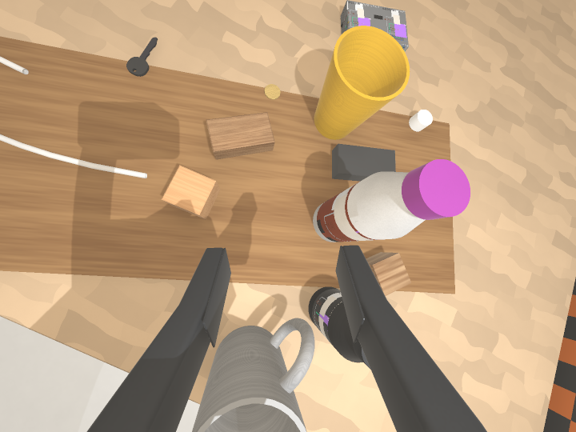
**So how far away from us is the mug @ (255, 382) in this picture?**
136 mm

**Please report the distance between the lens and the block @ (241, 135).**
232 mm

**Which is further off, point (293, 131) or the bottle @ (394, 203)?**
Point (293, 131)

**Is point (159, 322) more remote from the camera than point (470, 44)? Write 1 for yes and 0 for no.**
0

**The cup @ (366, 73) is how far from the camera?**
232 mm

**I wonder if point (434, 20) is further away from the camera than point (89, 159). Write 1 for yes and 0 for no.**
1

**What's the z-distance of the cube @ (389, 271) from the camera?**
230 mm

